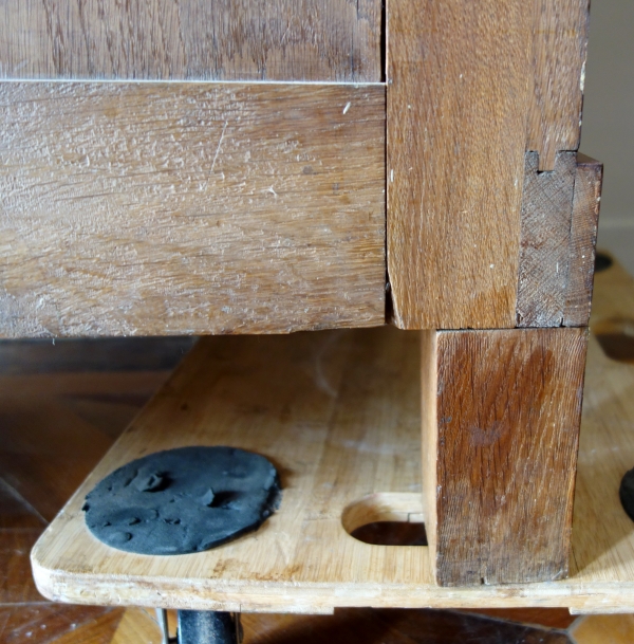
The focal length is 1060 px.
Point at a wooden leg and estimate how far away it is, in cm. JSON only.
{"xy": [500, 453], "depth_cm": 41.9}
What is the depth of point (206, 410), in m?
0.610
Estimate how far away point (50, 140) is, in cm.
39.1
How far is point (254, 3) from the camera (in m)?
0.379
